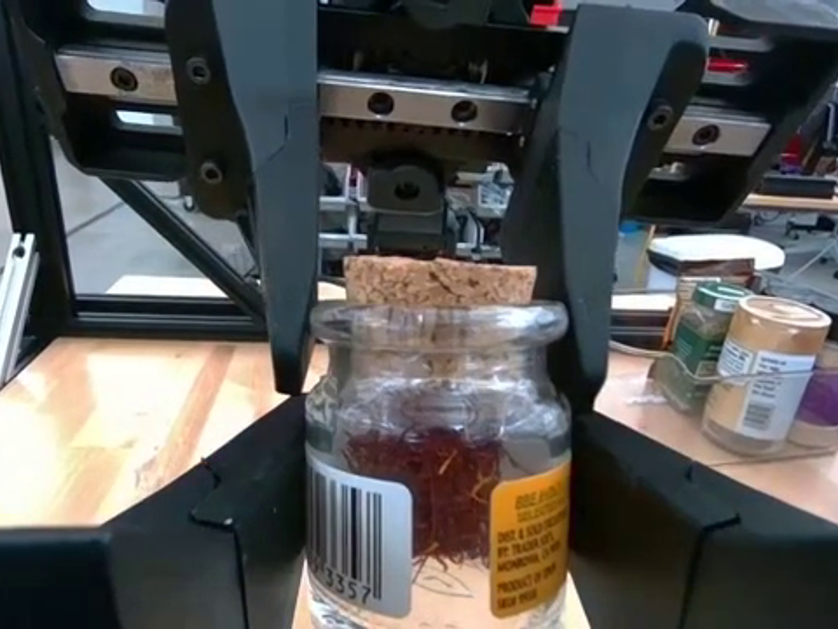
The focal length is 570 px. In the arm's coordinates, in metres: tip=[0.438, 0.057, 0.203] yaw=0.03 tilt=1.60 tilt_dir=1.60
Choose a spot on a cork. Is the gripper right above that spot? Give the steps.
Cork: pixel (439, 283)
Where the gripper would land: below the image
Error right in the image ≈ -0.002 m
Error up in the image ≈ -0.020 m (measured in the arm's xy plane; from this camera angle, the point appears above the landing spot)
Image right, in the arm's axes = (cos(yaw), sin(yaw)) = (cos(0.03), sin(0.03)) = (1.000, 0.030)
Image up, in the arm's axes = (-sin(yaw), cos(yaw)) = (-0.030, 1.000)
Move = error right × image right + error up × image up = -0.002 × (1.000, 0.030) + (-0.020) × (-0.030, 1.000) = (-0.001, -0.020) m
Goal = tip + move = (0.438, 0.057) + (-0.001, -0.020) = (0.437, 0.037) m
Length of the move = √((-0.001)² + (-0.020)²) = 0.02002 m
Lined up (within 0.02 m)? 0.02002 ≥ 0.02, so no
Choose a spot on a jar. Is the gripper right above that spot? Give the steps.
Jar: pixel (440, 472)
Where the gripper would land: below the image
Error right in the image ≈ -0.002 m
Error up in the image ≈ -0.035 m (measured in the arm's xy plane; from this camera angle, the point appears above the landing spot)
Image right, in the arm's axes = (cos(yaw), sin(yaw)) = (cos(0.03), sin(0.03)) = (1.000, 0.030)
Image up, in the arm's axes = (-sin(yaw), cos(yaw)) = (-0.030, 1.000)
Move = error right × image right + error up × image up = -0.002 × (1.000, 0.030) + (-0.035) × (-0.030, 1.000) = (-0.001, -0.035) m
Goal = tip + move = (0.438, 0.057) + (-0.001, -0.035) = (0.437, 0.022) m
Length of the move = √((-0.001)² + (-0.035)²) = 0.035 m
Lined up (within 0.02 m)? 0.035 ≥ 0.02, so no
